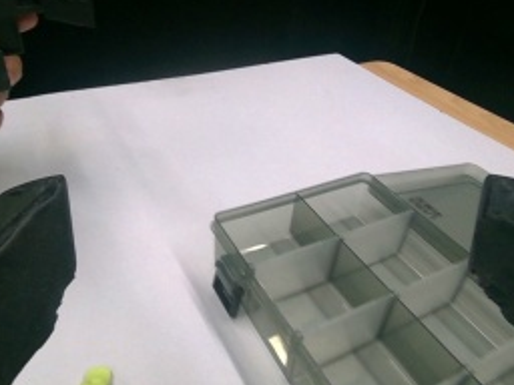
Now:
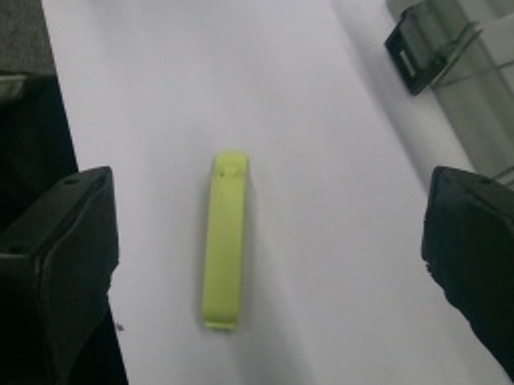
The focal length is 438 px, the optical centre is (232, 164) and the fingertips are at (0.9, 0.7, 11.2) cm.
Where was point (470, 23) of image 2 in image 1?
[248, 264]
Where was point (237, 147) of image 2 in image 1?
[104, 365]
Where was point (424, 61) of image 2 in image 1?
[230, 290]
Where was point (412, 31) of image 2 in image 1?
[221, 273]
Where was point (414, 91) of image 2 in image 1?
[232, 313]
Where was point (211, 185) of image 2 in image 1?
out of view
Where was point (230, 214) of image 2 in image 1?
out of view
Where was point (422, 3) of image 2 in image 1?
[224, 256]
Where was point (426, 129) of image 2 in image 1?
[246, 344]
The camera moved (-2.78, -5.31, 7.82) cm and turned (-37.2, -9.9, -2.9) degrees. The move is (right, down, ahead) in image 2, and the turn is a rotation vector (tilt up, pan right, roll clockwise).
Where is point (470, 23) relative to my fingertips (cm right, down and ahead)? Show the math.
Match in image 1: (248, 264)
Lens distortion: small
Without the rotation = (248, 264) rotated by (37.2, 9.9, 2.9) degrees = (334, -33)
Parallax in x = 334 - 470 = -136 px
Pixels from centre = 334 - 232 = 102 px
Depth = (focal length * move right - pixels from centre * move ahead) / parallax = (438 * (-2.78) - 102 * 7.82) / (-136) = (-1217.64 - 797.64) / (-136) = -2015.28 / (-136) = 14.8 cm
Right of the camera = (x - centre x) * depth / focal length = (470 - 232) * 14.8 / 438 = 8.0 cm
Down from the camera = (y - centre y) * depth / focal length = (23 - 164) * 14.8 / 438 = -4.8 cm
Offset = (right, down, depth) - fingertips = (8.0, -4.8, 14.8) - (0.9, 0.7, 11.2) = (7.1, -5.5, 3.6) cm
Would closing now pinch that exact spot? no
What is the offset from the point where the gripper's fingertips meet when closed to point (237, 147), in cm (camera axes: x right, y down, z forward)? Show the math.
Match in image 1: (104, 365)
Lens distortion: small
Without the rotation = (104, 365) rotated by (37.2, 9.9, 2.9) degrees = (189, 60)
Parallax in y = 60 - 147 = -87 px
Pixels from centre = 60 - 164 = -104 px
Depth = (focal length * move down - pixels from centre * move ahead) / parallax = (438 * (-5.31) - (-104) * 7.82) / (-87) = (-2325.78 - (-813.28)) / (-87) = -1512.5 / (-87) = 17.4 cm
Right of the camera = (x - centre x) * depth / focal length = (237 - 232) * 17.4 / 438 = 0.2 cm
Down from the camera = (y - centre y) * depth / focal length = (147 - 164) * 17.4 / 438 = -0.7 cm
Offset = (right, down, depth) - fingertips = (0.2, -0.7, 17.4) - (0.9, 0.7, 11.2) = (-0.7, -1.4, 6.2) cm
Would closing now pinch that exact spot? no
